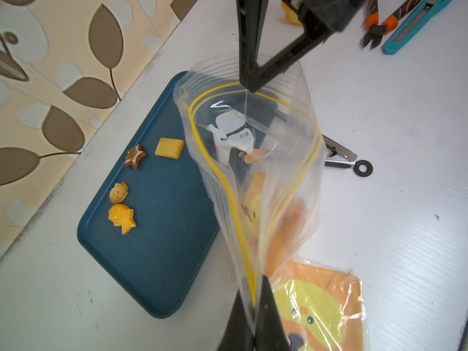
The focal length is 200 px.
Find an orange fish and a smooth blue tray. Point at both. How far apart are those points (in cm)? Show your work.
Orange fish: pixel (120, 213), depth: about 33.8 cm
Smooth blue tray: pixel (153, 259), depth: about 31.1 cm
Difference across the image: about 9.5 cm
Depth difference = 33.8 - 31.1 = 2.7 cm
Distance = sqrt(difference across the image^2 + depth difference^2) = sqrt(9.5^2 + 2.7^2) = 9.9 cm
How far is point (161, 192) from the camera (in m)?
0.349
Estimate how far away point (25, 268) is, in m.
0.388
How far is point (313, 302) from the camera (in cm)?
23.7
